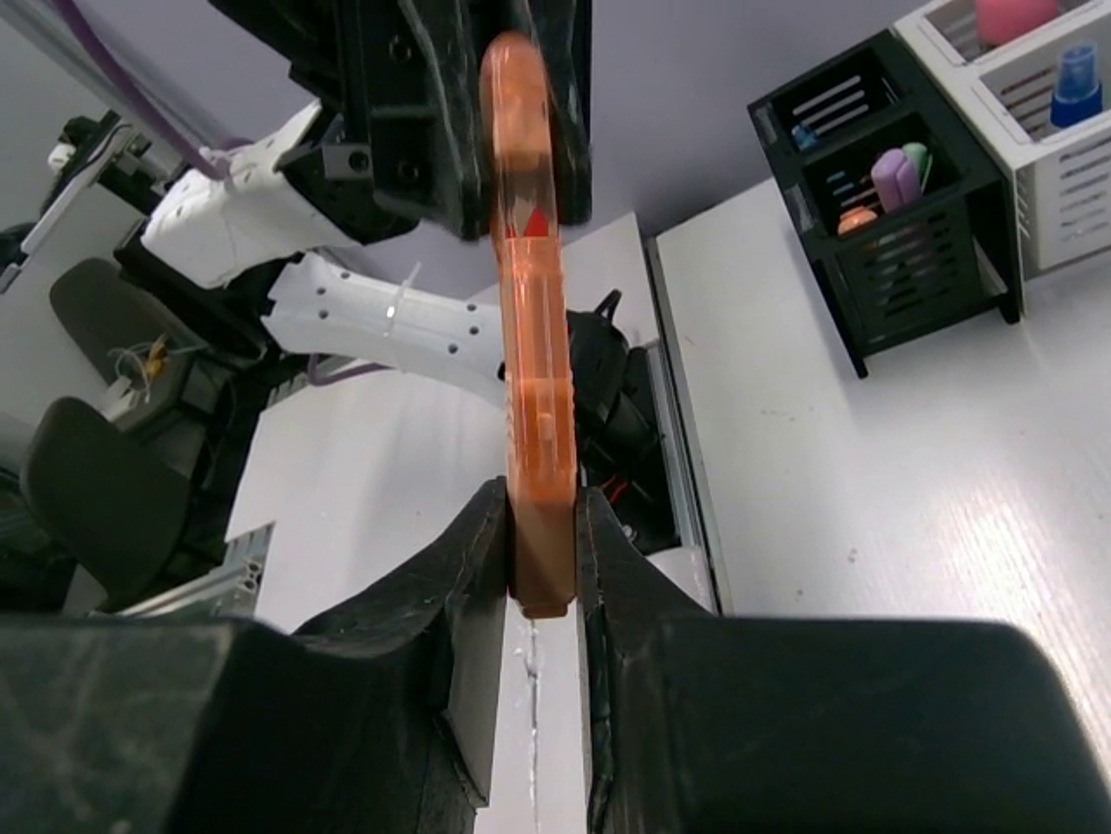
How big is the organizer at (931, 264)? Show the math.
Real size ≈ 20.9 cm
Edge pixels: (841, 55), (949, 324)
Apparent size = √((949 − 841)² + (324 − 55)²) = 290 px
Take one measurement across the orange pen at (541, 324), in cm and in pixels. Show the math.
Real size ≈ 1.1 cm
Edge pixels: (504, 326), (564, 323)
Apparent size = √((564 − 504)² + (326 − 323)²) = 60 px
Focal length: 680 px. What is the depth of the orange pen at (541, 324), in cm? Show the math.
Depth = focal length × real size ÷ apparent size = 680 × 1.1 ÷ 60 = 12.5 cm
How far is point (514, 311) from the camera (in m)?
0.122
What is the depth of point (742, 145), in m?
0.680
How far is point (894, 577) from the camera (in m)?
0.410
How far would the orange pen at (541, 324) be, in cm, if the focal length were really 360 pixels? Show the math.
Depth = focal length × real size ÷ apparent size = 360 × 1.1 ÷ 60 = 6.6 cm
